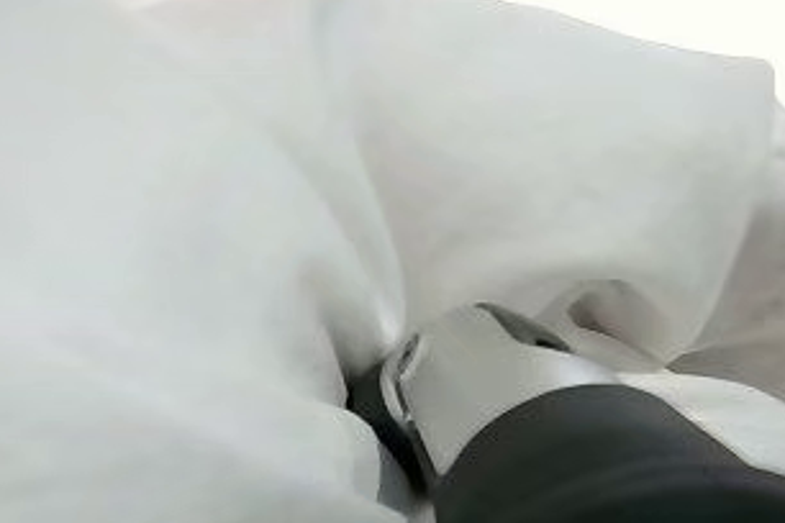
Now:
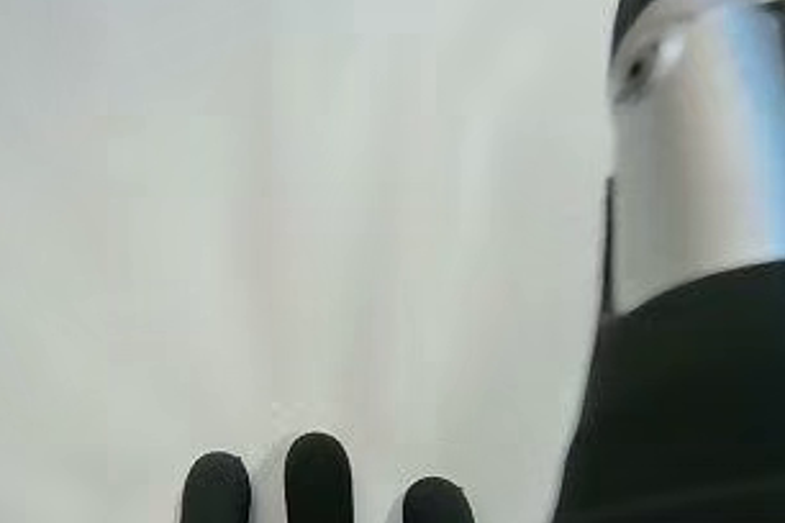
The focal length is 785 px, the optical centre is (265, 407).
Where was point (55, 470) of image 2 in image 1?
out of view
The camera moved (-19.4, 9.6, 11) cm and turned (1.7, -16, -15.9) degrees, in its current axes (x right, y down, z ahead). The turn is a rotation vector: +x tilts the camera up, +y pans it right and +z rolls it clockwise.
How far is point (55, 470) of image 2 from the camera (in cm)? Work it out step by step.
In image 1: out of view, so can't triangulate
Estimated depth ~ 13.9 cm
